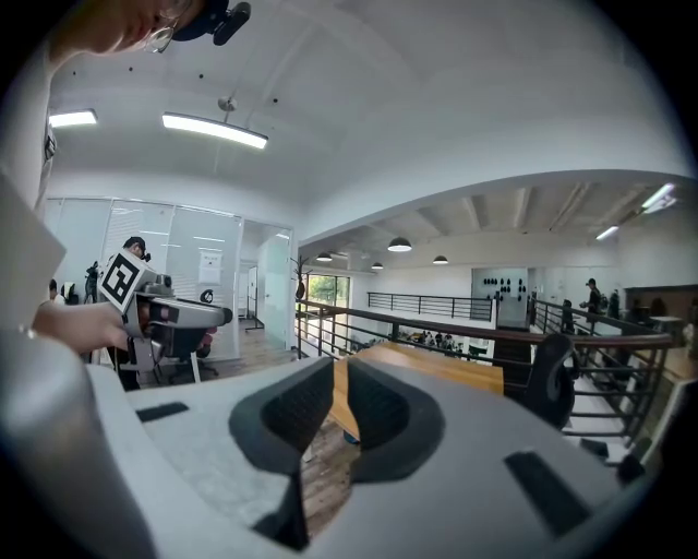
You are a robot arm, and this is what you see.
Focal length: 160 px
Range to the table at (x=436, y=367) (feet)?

3.1 ft

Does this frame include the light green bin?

no

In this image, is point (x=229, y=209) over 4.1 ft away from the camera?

yes

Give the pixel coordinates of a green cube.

not in view

